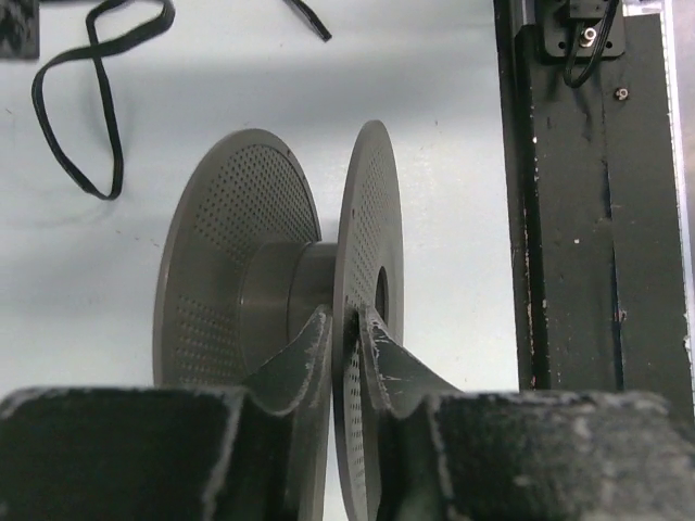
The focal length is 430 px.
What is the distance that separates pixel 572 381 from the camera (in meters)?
0.340

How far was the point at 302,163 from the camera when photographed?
1.114 ft

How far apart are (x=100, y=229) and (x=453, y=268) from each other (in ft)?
0.921

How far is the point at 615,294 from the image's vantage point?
0.345 meters

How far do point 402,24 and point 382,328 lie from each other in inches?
12.50

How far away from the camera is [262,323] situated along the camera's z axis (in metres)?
0.192

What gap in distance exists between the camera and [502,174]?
0.348m

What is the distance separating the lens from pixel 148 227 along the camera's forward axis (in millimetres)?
331

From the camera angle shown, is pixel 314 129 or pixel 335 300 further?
pixel 314 129

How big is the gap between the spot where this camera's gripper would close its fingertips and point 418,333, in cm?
20.1

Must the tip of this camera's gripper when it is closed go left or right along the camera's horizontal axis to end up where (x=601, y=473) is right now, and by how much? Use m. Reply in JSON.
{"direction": "right", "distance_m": 0.020}

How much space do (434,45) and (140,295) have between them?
31.3cm

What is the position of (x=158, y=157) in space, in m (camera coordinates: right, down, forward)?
(-0.153, -0.084, 0.334)

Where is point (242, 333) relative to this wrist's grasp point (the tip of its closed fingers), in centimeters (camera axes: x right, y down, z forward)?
(-4.7, 1.4, 4.2)

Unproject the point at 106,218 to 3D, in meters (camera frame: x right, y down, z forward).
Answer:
(-0.191, -0.035, 0.330)

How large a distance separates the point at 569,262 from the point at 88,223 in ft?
1.265

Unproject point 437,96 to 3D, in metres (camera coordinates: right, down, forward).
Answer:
(0.071, -0.139, 0.349)

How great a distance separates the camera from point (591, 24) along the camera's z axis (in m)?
0.344

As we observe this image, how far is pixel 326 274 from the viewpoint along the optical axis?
20.1 centimetres

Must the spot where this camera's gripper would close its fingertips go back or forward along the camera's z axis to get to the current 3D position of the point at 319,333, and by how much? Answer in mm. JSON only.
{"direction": "back", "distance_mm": 35}

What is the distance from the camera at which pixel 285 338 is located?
19.3cm

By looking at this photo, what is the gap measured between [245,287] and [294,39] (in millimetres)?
245

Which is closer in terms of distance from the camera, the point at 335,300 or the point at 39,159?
the point at 335,300

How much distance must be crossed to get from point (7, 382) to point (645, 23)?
1.938 ft
